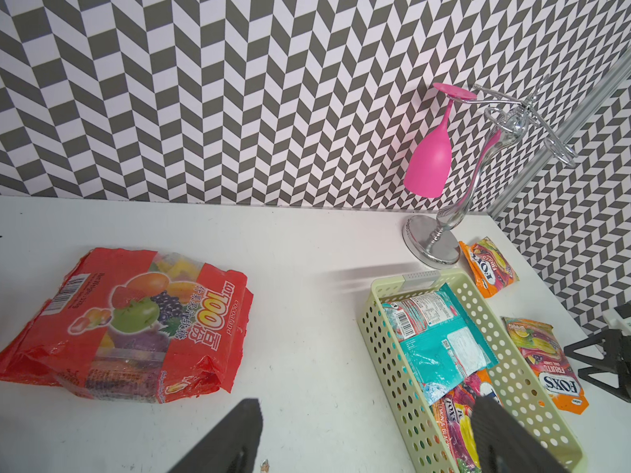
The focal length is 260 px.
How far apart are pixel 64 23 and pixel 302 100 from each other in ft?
0.842

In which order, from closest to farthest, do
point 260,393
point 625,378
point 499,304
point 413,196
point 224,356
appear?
point 224,356, point 260,393, point 625,378, point 499,304, point 413,196

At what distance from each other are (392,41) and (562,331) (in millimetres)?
702

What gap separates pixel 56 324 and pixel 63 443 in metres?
0.098

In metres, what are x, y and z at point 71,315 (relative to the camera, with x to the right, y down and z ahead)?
(-0.228, 0.072, 0.283)

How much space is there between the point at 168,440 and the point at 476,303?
46.0cm

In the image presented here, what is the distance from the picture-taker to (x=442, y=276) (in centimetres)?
43.5

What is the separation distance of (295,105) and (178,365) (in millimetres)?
359

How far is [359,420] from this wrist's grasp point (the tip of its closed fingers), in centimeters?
28.9

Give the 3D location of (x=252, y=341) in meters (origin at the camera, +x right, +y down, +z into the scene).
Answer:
(-0.080, 0.132, 0.359)

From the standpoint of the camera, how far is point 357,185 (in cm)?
57.7

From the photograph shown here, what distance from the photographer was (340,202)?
602 mm

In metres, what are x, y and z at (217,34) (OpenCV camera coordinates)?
(-0.113, -0.224, 0.348)

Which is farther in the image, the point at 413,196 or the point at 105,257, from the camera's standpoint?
the point at 413,196

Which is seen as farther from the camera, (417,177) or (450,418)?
(417,177)

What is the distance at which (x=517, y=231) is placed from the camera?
2.654ft

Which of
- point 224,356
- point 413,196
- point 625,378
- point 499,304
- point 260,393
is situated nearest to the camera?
point 224,356

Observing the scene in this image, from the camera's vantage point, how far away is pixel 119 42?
0.338m

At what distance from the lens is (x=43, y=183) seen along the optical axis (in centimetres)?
42.1

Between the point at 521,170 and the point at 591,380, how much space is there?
21.78 inches

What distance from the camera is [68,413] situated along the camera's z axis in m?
0.276

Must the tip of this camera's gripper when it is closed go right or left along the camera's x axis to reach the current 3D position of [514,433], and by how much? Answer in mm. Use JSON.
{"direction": "right", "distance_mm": 38}

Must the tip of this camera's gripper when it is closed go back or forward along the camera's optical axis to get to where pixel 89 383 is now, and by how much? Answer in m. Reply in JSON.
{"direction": "forward", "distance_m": 0.166}

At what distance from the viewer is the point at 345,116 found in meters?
0.461

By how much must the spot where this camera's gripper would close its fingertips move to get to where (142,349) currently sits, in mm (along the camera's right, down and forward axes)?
(-175, 46, 180)

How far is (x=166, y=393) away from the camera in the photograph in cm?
27.6

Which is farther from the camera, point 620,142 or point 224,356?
point 620,142
